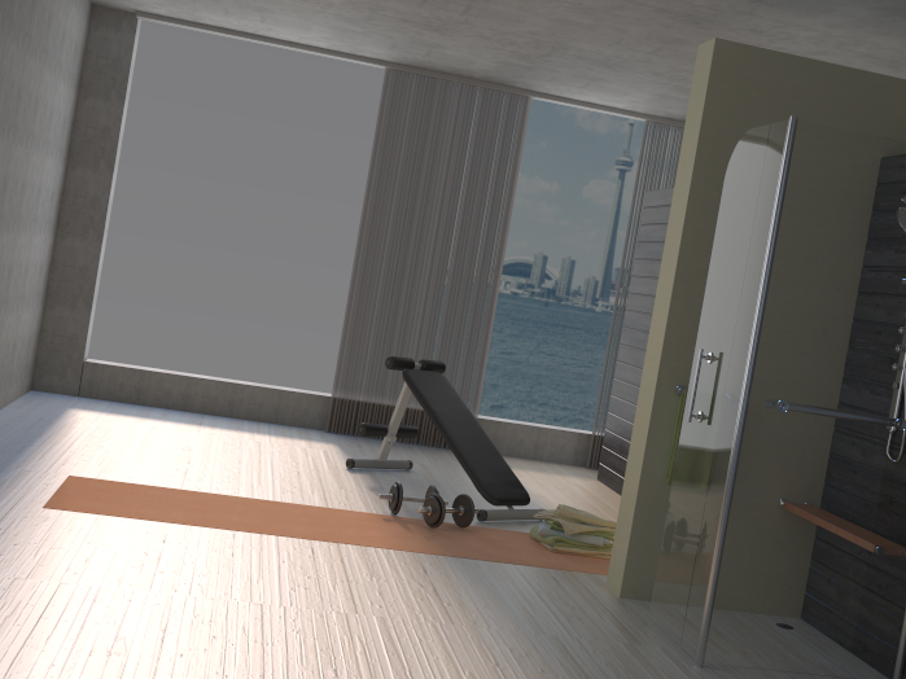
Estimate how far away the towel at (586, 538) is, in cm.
599.3
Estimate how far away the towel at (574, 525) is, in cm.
600.6
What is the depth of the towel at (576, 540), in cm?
597.2
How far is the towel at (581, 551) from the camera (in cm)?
596.9
